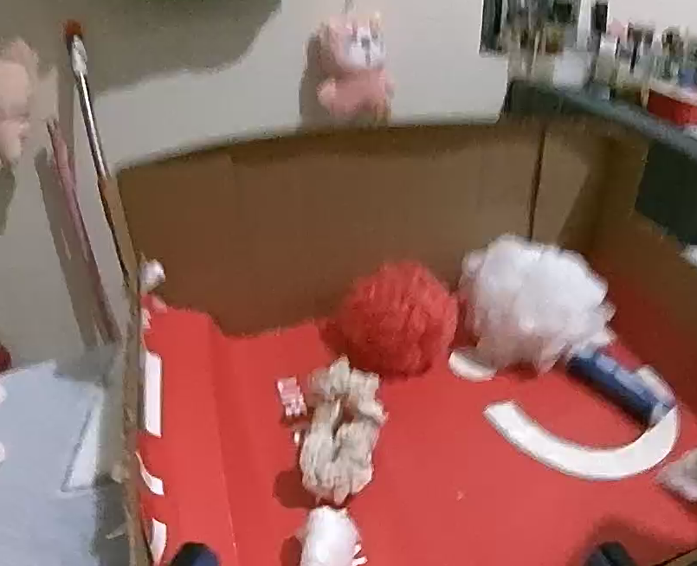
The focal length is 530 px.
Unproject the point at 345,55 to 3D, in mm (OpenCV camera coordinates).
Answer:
(-16, -484, 1051)

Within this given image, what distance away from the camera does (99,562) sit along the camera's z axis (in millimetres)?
216

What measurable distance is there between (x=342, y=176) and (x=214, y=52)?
0.89 meters

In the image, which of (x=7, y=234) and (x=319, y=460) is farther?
(x=7, y=234)

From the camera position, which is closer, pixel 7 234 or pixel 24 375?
pixel 24 375

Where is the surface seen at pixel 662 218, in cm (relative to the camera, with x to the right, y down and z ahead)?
(57.1, -14.8, 86.1)

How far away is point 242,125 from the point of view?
115.8 cm

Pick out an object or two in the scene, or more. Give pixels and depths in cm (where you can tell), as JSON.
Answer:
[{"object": "blue roll", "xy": [616, 382], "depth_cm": 29.7}, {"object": "wall", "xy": [427, 22], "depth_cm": 114.9}, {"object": "beige scrunchie", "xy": [344, 439], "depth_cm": 24.7}, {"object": "cardboard box", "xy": [365, 205], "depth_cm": 34.9}, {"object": "red mesh pouf", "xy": [396, 318]}, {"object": "white pouf", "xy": [530, 305], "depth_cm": 31.2}]

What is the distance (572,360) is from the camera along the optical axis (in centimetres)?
32.0

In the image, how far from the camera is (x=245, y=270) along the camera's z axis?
0.34 metres

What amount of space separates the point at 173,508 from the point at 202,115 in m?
1.05

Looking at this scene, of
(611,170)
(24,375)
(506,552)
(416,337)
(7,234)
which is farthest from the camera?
(7,234)

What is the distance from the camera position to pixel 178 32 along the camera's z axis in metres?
1.00

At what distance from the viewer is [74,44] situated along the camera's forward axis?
2.965ft

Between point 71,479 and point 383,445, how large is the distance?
0.599 feet

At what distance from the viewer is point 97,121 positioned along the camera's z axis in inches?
40.76

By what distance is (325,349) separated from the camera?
35.1 cm

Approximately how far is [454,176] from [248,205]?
0.454ft
